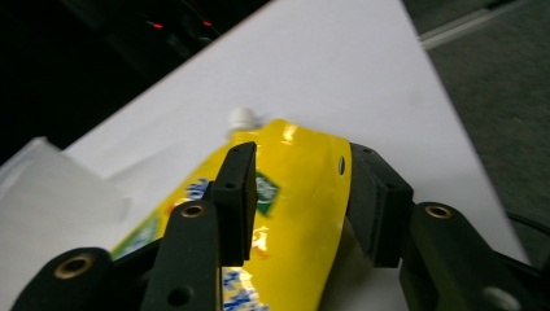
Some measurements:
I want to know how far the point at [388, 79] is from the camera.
Around 0.168 m.
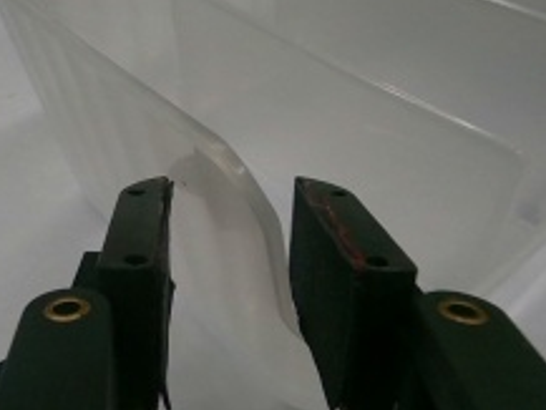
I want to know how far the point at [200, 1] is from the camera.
Around 0.192 m.
